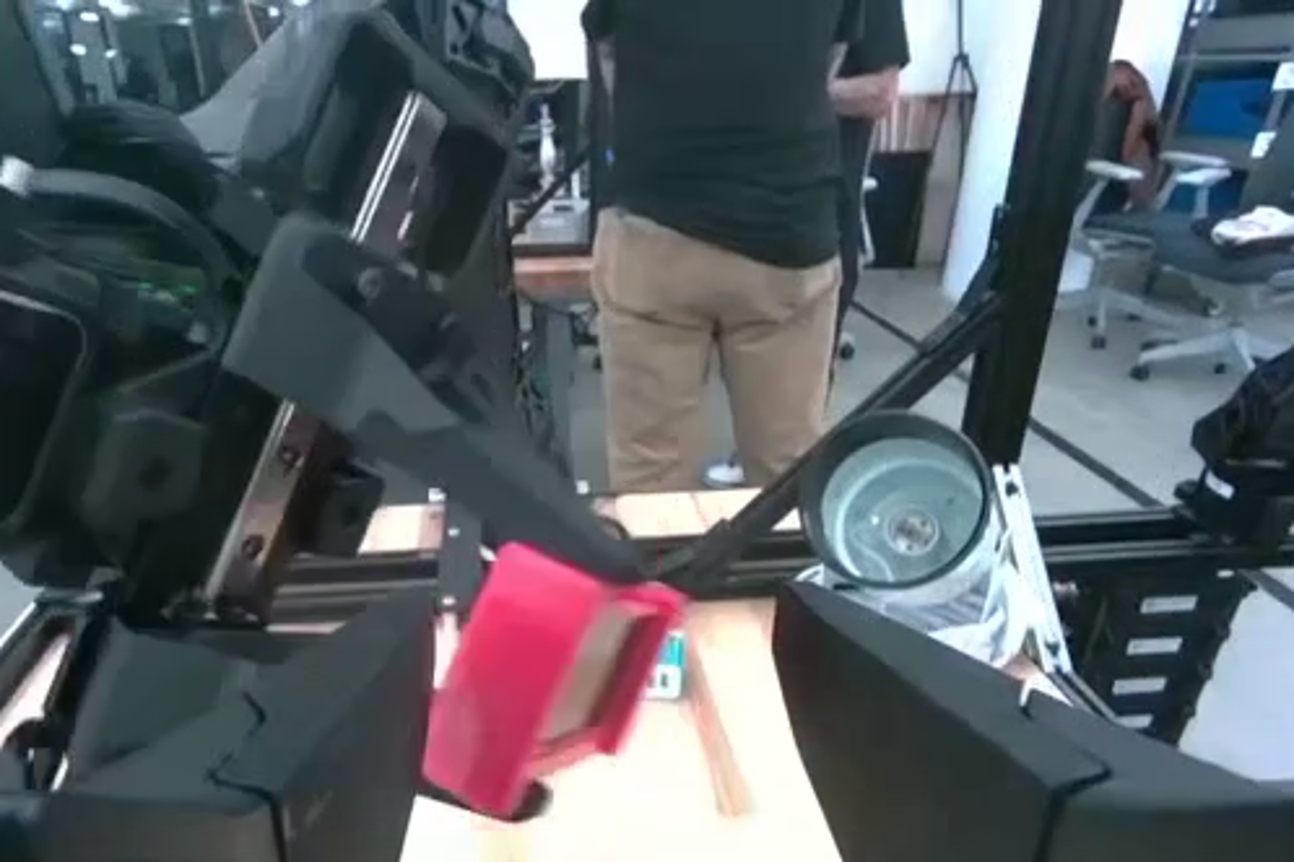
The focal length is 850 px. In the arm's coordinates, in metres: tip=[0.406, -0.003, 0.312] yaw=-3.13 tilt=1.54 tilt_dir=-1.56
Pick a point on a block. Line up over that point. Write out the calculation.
Block: pixel (546, 676)
Spot straight below the gripper: (615, 623)
Gap right in the picture ≈ -0.010 m
Gap up in the picture ≈ -0.003 m
Picture right, in the arm's axes = (cos(yaw), sin(yaw)) = (cos(-3.13), sin(-3.13)) = (-1.000, -0.012)
Picture up, in the arm's axes = (-sin(yaw), cos(yaw)) = (0.012, -1.000)
Move = gap right * picture right + gap up * picture up = -0.010 * (-1.000, -0.012) + (-0.003) * (0.012, -1.000) = (0.010, 0.003) m
Target = tip + move = (0.406, -0.003) + (0.010, 0.003) = (0.416, 0.000) m
Length of the move = sqrt(0.010^2 + 0.003^2) = 0.010 m
Lined up before the move (within 0.02 m)? 0.010 < 0.02, so yes
